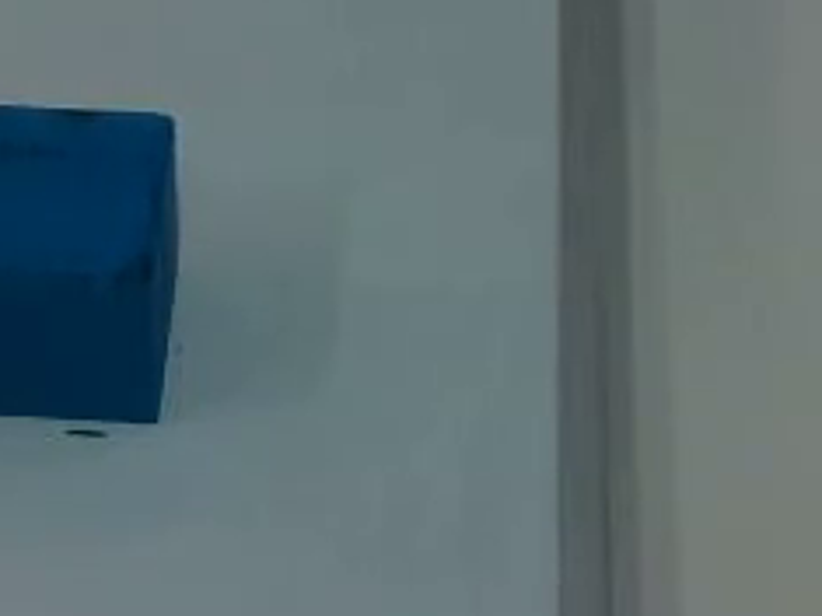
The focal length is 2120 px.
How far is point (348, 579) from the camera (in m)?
0.440
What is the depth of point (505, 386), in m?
0.471
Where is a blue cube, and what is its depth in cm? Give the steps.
Location: (47, 232)
Edge pixels: (36, 415), (54, 111)
Size in pixels = sqrt((54 - 36)^2 + (415 - 111)^2) = 305 px
True size: about 6.6 cm
Depth = focal length * true size / size in pixels = 2120 * 6.6 / 305 = 45.9 cm
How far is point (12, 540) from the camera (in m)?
0.448
